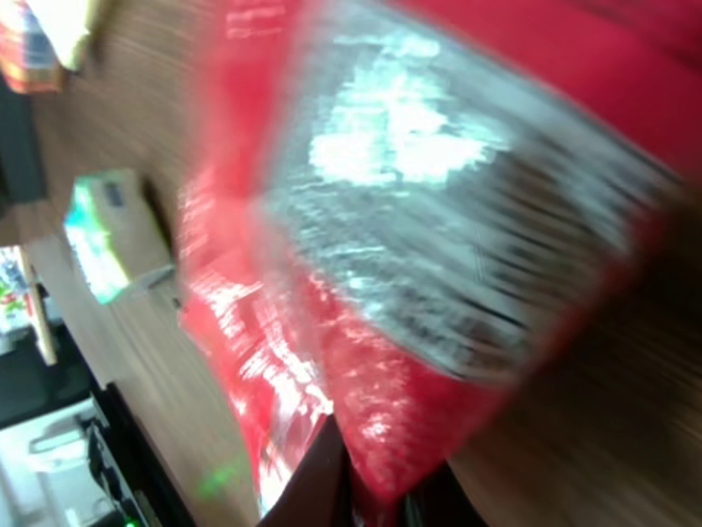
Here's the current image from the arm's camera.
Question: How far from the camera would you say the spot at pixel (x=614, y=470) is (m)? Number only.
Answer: 0.086

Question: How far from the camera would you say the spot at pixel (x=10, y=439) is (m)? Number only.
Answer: 2.606

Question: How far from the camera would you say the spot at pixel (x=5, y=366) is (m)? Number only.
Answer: 2.116

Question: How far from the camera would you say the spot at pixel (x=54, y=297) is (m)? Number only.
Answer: 0.615

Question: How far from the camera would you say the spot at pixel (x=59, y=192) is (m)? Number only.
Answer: 0.411

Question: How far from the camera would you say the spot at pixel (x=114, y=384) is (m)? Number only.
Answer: 0.459

